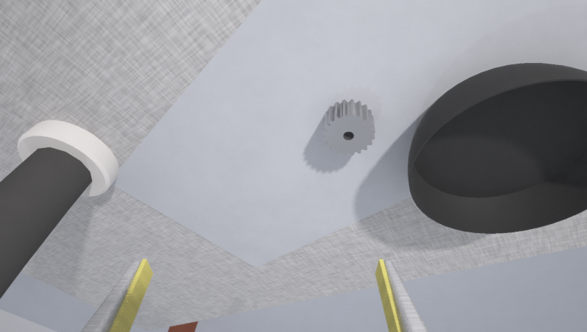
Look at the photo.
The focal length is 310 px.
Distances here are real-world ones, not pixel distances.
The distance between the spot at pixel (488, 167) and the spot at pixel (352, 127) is 12.8 cm.
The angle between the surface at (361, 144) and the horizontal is 0°.
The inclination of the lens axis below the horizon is 47°.
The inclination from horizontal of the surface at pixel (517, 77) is 84°.
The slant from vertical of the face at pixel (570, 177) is 17°.
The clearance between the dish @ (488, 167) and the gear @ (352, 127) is 2.8 cm.
